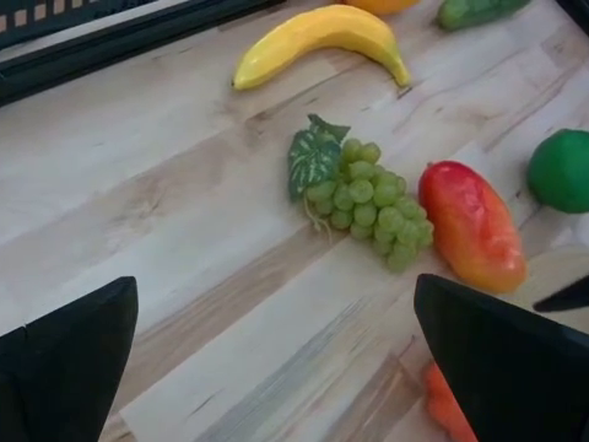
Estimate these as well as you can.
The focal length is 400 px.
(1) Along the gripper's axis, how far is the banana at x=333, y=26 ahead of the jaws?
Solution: In the gripper's forward direction, the gap from the tips to the banana at x=333, y=26 measures 31.7 centimeters.
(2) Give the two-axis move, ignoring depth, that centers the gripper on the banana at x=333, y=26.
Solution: The end effector points straight at the banana at x=333, y=26 after shifting 7.6 centimeters to the right and 10.5 centimeters up.
